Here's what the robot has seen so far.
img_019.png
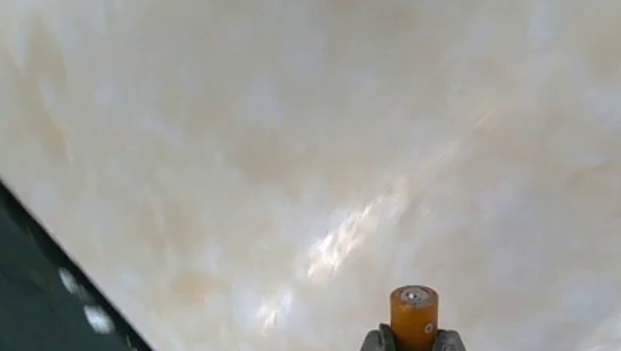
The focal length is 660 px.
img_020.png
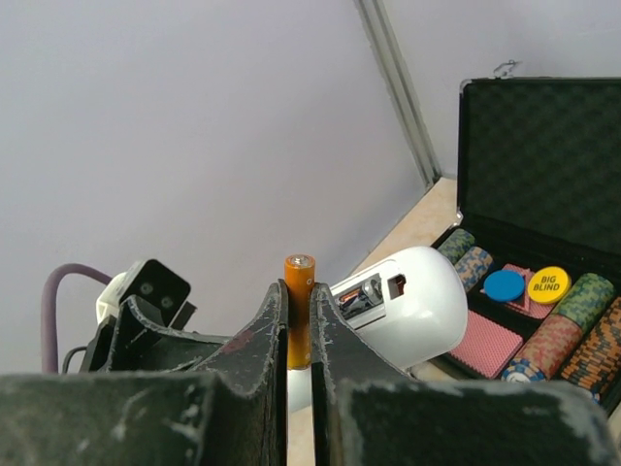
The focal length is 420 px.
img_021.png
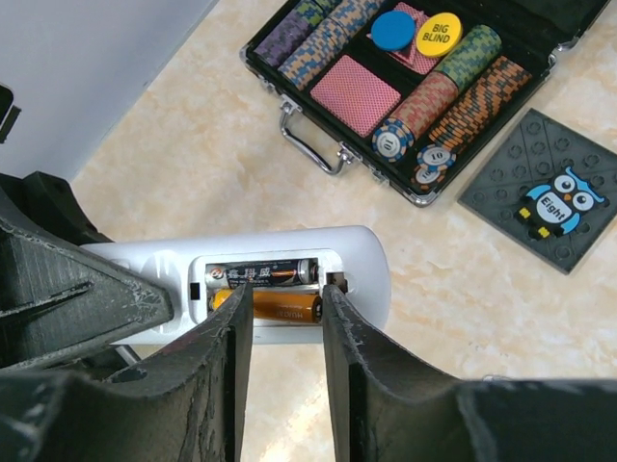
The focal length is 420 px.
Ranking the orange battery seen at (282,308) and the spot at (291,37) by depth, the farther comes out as the spot at (291,37).
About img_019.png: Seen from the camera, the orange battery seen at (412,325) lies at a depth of 129 mm.
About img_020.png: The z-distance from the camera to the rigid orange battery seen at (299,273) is 137 mm.
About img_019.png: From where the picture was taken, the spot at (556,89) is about 214 mm away.
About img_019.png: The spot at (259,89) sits 243 mm from the camera.
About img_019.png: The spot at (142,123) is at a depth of 256 mm.
